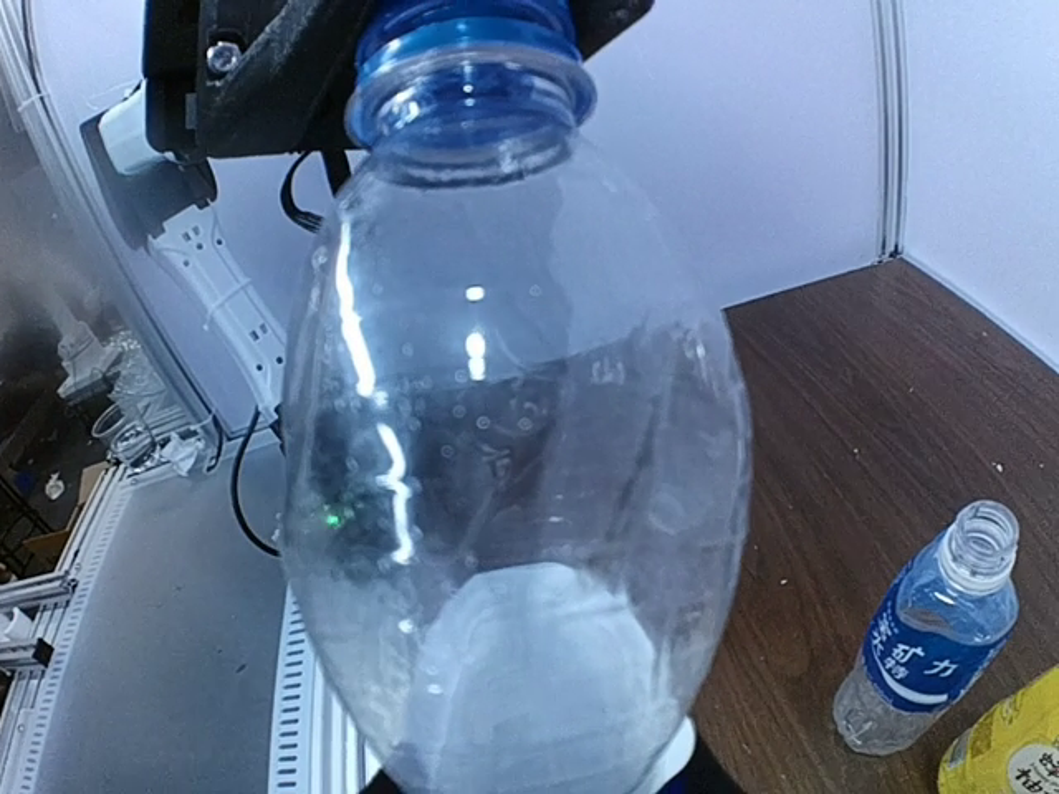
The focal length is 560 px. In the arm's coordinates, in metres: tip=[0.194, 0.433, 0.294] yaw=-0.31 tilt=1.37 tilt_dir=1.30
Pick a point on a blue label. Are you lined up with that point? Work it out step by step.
Blue label: at (920, 670)
Spot straight below the gripper: (546, 694)
Error right in the picture ≈ 0.129 m
Error up in the picture ≈ 0.032 m
Picture right, in the arm's axes = (cos(yaw), sin(yaw)) = (cos(-0.31), sin(-0.31)) = (0.952, -0.305)
Picture up, in the arm's axes = (-sin(yaw), cos(yaw)) = (0.305, 0.952)
Move = error right × picture right + error up × picture up = 0.129 × (0.952, -0.305) + 0.032 × (0.305, 0.952) = (0.133, -0.009) m
Target = tip + move = (0.194, 0.433) + (0.133, -0.009) = (0.327, 0.424) m
Length of the move = √(0.133² + (-0.009)²) = 0.133 m
Lined up (within 0.02 m)? 0.133 ≥ 0.02, so no
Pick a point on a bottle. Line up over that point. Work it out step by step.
Bottle: at (943, 621)
Spot straight below the gripper: (546, 694)
Error right in the picture ≈ 0.133 m
Error up in the picture ≈ 0.040 m
Picture right, in the arm's axes = (cos(yaw), sin(yaw)) = (cos(-0.31), sin(-0.31)) = (0.952, -0.305)
Picture up, in the arm's axes = (-sin(yaw), cos(yaw)) = (0.305, 0.952)
Move = error right × picture right + error up × picture up = 0.133 × (0.952, -0.305) + 0.040 × (0.305, 0.952) = (0.139, -0.002) m
Target = tip + move = (0.194, 0.433) + (0.139, -0.002) = (0.333, 0.431) m
Length of the move = √(0.139² + (-0.002)²) = 0.139 m
Lined up before the move (within 0.02 m)? 0.139 ≥ 0.02, so no
